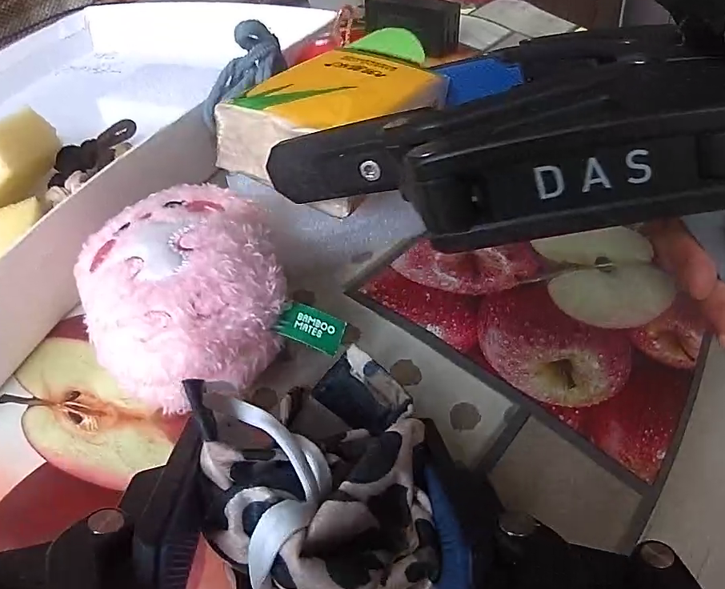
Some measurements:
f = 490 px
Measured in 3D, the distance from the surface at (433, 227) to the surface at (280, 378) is 0.078 m.
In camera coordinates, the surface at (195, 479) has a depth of 0.090 m.
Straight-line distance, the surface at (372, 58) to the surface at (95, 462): 0.167 m.
